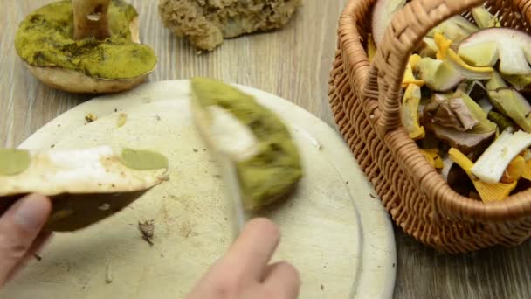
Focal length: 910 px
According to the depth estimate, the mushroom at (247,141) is 25.4 inches from the camera.
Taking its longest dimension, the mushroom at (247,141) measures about 4.1 inches.
